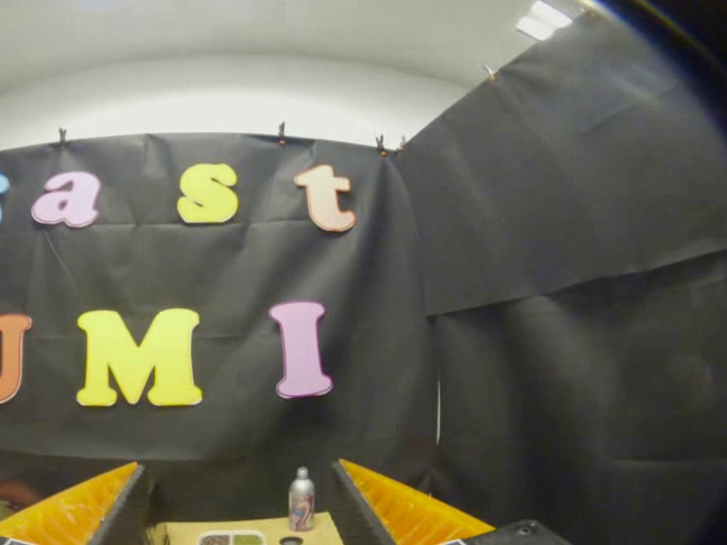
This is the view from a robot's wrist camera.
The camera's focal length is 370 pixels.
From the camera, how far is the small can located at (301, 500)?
26.0 inches
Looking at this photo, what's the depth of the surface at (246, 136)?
45.8 inches
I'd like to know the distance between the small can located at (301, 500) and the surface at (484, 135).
47.9 inches
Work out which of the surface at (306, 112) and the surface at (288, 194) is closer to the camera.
The surface at (288, 194)
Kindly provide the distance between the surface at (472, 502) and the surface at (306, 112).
65.4 inches
